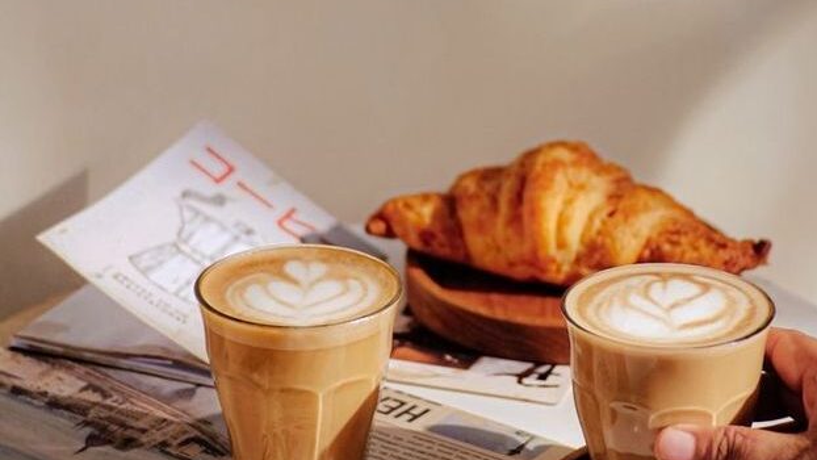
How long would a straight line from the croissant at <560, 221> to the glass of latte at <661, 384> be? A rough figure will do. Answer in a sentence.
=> The distance from the croissant at <560, 221> to the glass of latte at <661, 384> is 9 inches.
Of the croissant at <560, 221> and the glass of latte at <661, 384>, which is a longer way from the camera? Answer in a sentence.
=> Of the croissant at <560, 221> and the glass of latte at <661, 384>, the camera is farther from the croissant.
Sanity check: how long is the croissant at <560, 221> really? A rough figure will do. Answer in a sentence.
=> The overall length of the croissant at <560, 221> works out to 7 inches.
